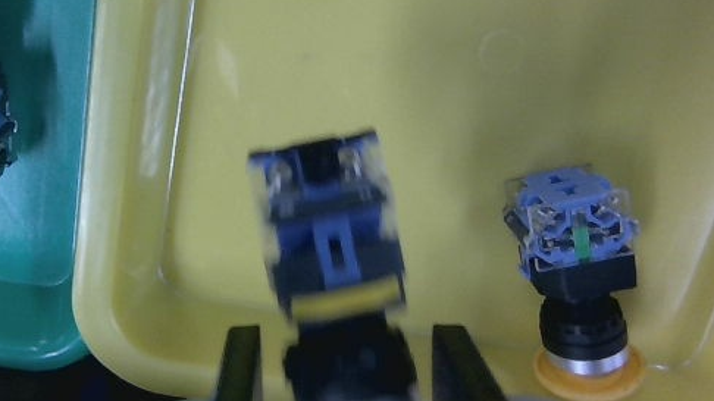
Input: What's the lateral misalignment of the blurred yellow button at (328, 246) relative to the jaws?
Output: Should be 0.004 meters to the left.
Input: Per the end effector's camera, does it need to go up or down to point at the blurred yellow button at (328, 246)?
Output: Move the hand up.
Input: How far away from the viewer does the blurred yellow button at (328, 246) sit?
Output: Depth: 0.159 meters.
